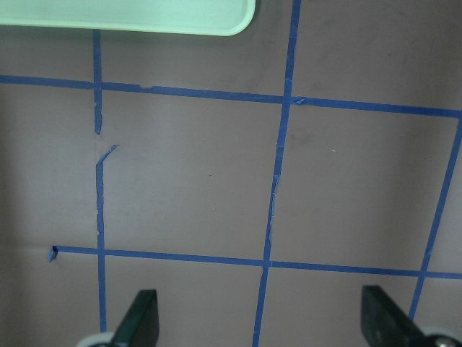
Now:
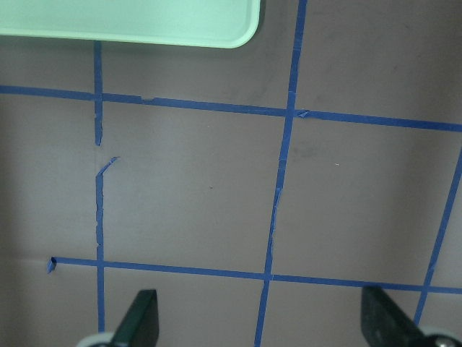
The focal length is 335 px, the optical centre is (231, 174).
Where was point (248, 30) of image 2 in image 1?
[245, 18]
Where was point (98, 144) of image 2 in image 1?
[98, 132]
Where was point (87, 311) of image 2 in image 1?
[88, 299]
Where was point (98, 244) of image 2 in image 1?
[99, 232]
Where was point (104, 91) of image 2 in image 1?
[103, 80]
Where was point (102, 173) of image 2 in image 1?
[102, 162]
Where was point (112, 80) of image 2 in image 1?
[111, 69]
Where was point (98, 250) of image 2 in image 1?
[99, 238]
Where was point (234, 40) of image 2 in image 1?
[230, 28]
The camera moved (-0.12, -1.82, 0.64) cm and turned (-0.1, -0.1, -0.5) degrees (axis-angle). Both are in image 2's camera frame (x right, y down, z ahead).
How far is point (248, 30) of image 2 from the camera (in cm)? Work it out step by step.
Match in image 1: (245, 18)
Lens distortion: small
Without the rotation = (245, 18) rotated by (0.1, 0.1, 0.5) degrees = (247, 17)
Shift in y = 17 - 30 = -13 px
Pixels from centre = 17 - 174 = -157 px
Depth = (focal length * move down - pixels from centre * move ahead) / shift = (335 * (-1.82) - (-157) * 0.64) / (-13) = (-609.7 - (-100.48)) / (-13) = -509.22 / (-13) = 39.2 cm
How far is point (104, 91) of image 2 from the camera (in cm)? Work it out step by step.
Match in image 1: (103, 80)
Lens distortion: small
Without the rotation = (103, 80) rotated by (0.1, 0.1, 0.5) degrees = (104, 78)
Shift in y = 78 - 91 = -13 px
Pixels from centre = 78 - 174 = -96 px
Depth = (focal length * move down - pixels from centre * move ahead) / shift = (335 * (-1.82) - (-96) * 0.64) / (-13) = (-609.7 - (-61.44)) / (-13) = -548.26 / (-13) = 42.2 cm
